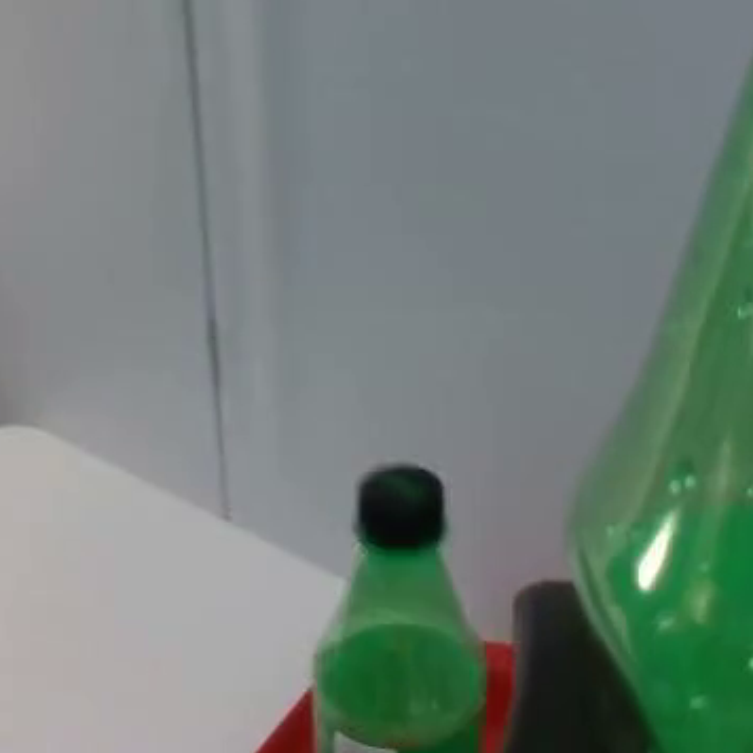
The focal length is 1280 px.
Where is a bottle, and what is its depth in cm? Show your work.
Pixel: (400, 656)
Edge pixels: (328, 629), (470, 629)
Size in pixels = 470 - 328 = 142 px
Physical size ~ 5.2 cm
Distance = focal length * physical size / size in pixels = 1280 * 5.2 / 142 = 46.9 cm
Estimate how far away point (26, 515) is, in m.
0.818
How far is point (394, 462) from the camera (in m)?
0.692
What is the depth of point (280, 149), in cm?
65.5
